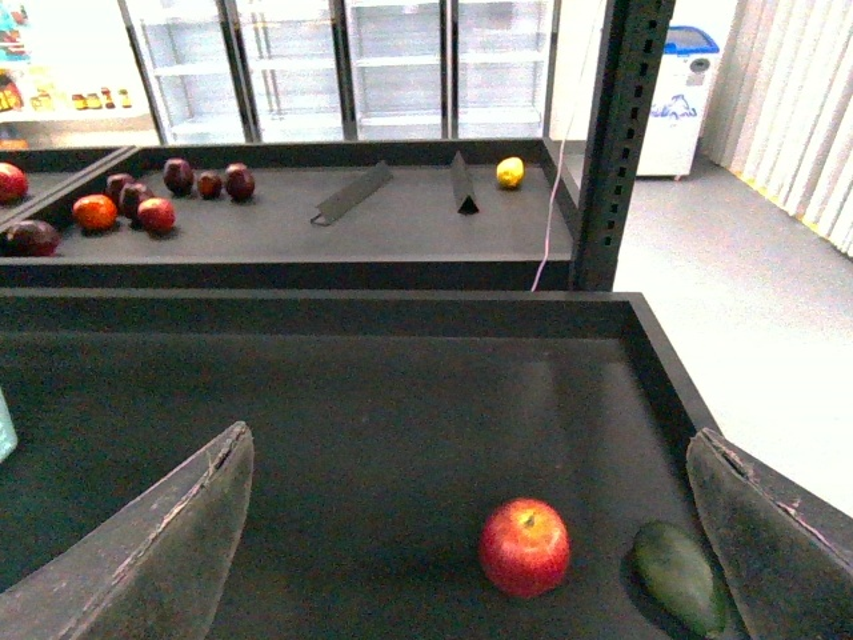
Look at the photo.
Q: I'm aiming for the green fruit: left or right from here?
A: right
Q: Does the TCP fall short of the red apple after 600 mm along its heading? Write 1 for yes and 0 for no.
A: 0
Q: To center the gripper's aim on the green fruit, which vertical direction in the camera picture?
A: down
